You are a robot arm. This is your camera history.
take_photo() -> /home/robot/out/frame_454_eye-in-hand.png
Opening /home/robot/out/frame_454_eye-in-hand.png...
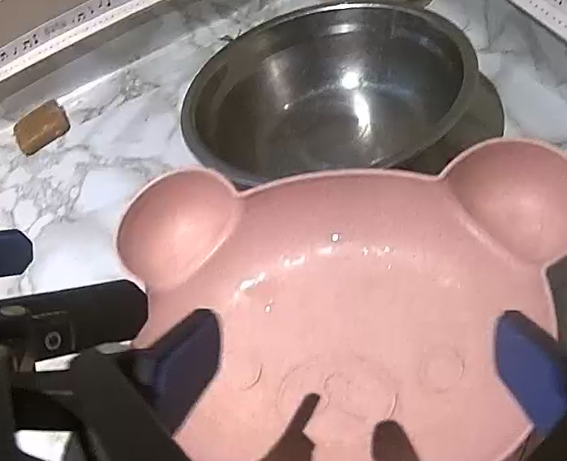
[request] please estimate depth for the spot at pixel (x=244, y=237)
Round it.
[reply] 32 centimetres
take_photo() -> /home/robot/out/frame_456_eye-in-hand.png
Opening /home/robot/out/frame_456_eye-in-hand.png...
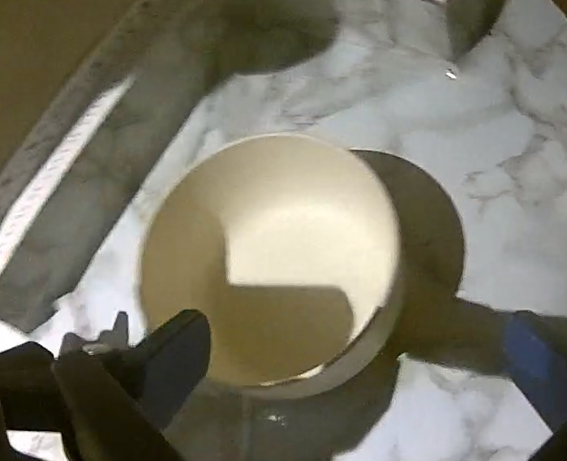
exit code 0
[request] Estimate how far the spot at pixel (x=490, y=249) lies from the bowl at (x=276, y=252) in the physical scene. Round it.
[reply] 10 centimetres
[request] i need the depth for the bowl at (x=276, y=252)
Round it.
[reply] 28 centimetres
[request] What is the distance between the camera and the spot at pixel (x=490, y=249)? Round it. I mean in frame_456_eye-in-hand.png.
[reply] 26 centimetres
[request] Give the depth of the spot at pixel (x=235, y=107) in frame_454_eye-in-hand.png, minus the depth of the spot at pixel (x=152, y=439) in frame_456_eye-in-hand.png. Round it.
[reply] 36 centimetres
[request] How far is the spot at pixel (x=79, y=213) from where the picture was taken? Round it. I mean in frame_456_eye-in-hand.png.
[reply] 33 centimetres
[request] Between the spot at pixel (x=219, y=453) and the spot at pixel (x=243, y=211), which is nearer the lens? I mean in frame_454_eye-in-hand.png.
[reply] the spot at pixel (x=219, y=453)
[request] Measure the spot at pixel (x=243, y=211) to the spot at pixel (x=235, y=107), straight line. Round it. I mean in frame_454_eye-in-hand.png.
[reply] 13 centimetres
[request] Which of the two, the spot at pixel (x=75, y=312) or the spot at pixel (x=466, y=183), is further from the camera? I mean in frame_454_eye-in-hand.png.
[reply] the spot at pixel (x=466, y=183)
